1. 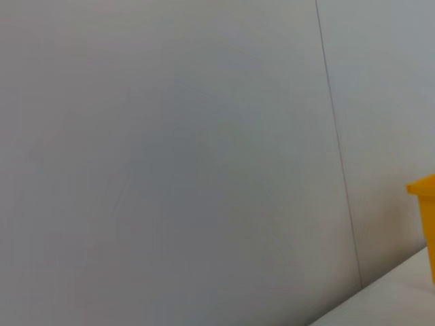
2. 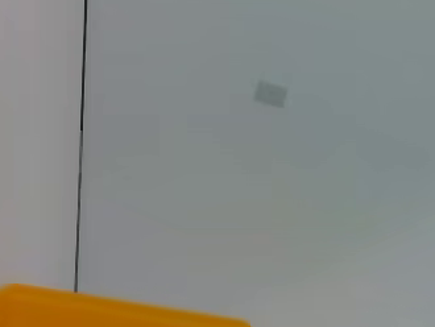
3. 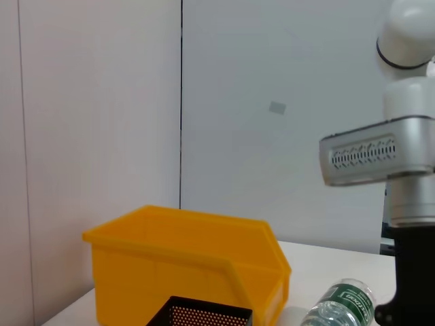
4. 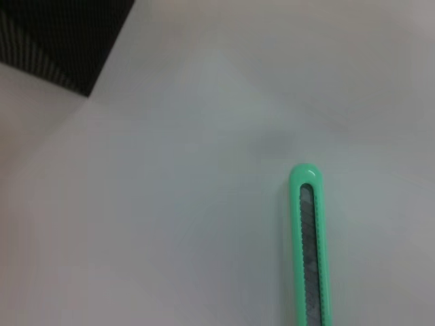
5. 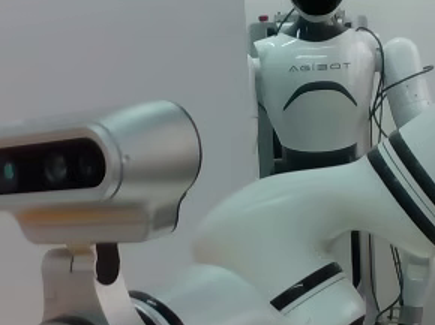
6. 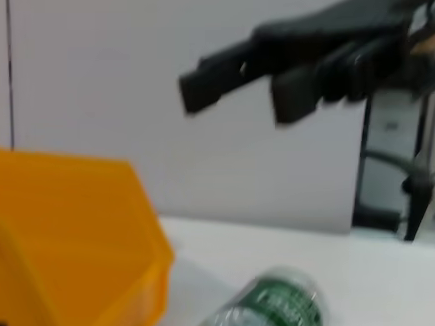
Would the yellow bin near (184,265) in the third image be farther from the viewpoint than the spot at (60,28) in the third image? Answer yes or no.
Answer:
no
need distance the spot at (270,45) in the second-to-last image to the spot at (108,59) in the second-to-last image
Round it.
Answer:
Measured in 3D, the distance from the spot at (270,45) in the second-to-last image to the spot at (108,59) in the second-to-last image is 63 in.
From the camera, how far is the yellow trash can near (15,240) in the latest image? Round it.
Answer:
The yellow trash can near (15,240) in the latest image is at a depth of 11 in.
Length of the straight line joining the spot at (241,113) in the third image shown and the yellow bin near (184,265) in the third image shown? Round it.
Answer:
The real-world distance between the spot at (241,113) in the third image shown and the yellow bin near (184,265) in the third image shown is approximately 17 in.
